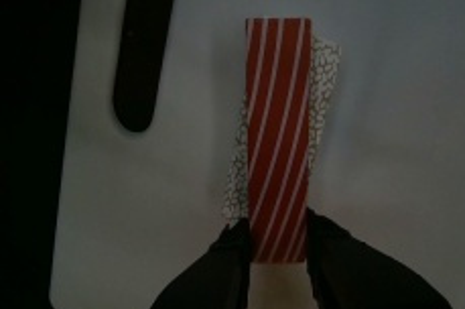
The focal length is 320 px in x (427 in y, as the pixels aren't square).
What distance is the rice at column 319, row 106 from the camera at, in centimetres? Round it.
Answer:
14
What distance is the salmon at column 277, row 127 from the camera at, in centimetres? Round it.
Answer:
13
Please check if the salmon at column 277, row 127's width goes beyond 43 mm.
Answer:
Nope.
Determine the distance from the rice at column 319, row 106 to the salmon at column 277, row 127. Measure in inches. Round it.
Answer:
1
